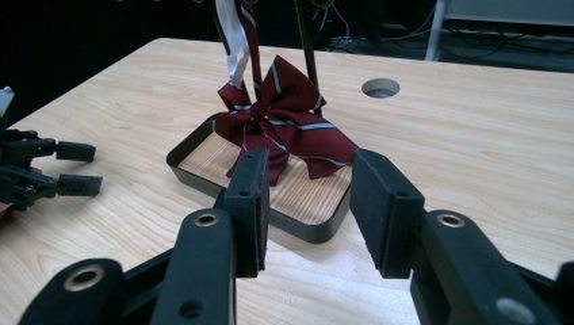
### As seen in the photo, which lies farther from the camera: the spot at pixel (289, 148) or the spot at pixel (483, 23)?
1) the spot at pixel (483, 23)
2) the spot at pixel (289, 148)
1) the spot at pixel (483, 23)

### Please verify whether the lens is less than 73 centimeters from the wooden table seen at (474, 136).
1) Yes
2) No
1) Yes

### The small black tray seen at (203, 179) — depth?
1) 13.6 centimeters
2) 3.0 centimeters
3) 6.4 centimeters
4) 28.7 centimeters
4) 28.7 centimeters

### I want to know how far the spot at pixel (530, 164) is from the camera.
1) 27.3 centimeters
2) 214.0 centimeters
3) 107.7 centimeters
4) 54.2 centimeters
1) 27.3 centimeters

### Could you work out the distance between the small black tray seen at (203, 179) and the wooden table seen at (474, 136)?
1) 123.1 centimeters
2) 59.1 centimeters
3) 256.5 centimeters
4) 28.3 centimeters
4) 28.3 centimeters

